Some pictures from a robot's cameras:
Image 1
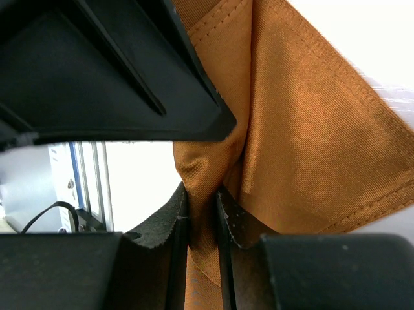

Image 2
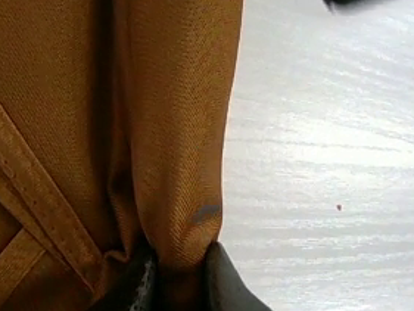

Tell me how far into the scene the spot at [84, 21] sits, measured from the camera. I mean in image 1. 2.9 in
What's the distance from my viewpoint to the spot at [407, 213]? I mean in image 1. 3.7 in
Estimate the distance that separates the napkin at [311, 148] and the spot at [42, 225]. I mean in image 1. 18.8 in
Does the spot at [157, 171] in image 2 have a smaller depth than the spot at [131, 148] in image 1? Yes
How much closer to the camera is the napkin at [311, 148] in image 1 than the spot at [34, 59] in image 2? 1.0 in
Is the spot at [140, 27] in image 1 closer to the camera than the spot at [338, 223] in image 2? Yes
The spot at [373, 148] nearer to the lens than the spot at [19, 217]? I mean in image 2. No
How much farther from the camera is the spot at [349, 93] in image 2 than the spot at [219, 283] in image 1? 2.4 in
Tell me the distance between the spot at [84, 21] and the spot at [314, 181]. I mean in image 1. 4.1 in
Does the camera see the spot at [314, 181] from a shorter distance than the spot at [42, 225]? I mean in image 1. Yes
